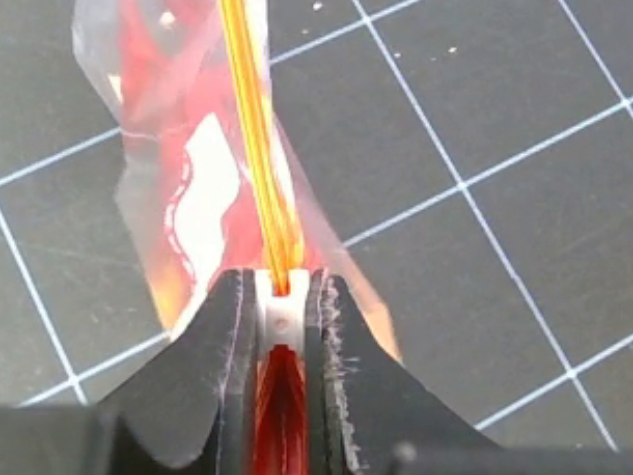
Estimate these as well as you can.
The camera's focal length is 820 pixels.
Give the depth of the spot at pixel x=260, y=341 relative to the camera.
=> The depth is 13.1 cm.
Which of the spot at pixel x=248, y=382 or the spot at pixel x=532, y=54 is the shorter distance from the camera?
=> Closer: the spot at pixel x=248, y=382
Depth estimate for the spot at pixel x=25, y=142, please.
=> Roughly 40.2 cm from the viewpoint.
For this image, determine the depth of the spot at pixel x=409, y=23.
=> 44.0 cm or so.
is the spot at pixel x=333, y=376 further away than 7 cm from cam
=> yes
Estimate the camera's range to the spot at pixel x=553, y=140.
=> Its depth is about 43.7 cm.
